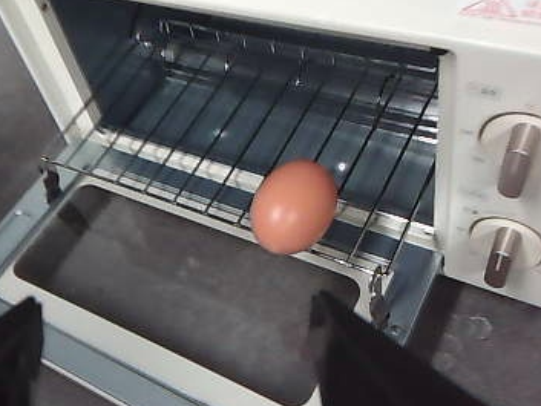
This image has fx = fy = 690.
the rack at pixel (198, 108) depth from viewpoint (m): 0.555
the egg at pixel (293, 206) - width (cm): 4.3
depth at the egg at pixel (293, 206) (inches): 14.6
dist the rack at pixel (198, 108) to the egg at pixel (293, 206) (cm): 20.1
